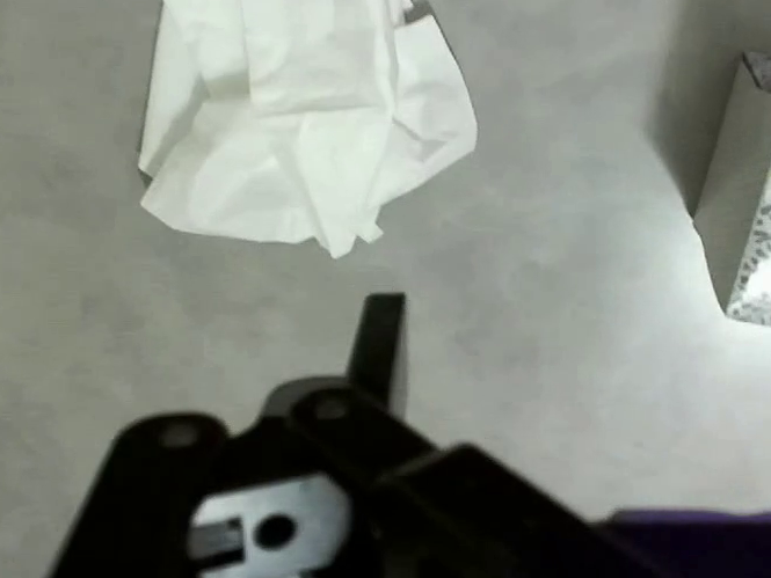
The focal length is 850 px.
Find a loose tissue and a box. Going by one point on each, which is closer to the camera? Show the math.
Loose tissue: pixel (299, 75), depth ≈ 49.6 cm
Box: pixel (769, 254), depth ≈ 40.2 cm
Comparison: 40.2 < 49.6
Closer: box
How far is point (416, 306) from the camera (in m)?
0.588
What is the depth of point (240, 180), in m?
0.537
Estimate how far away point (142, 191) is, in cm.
59.0
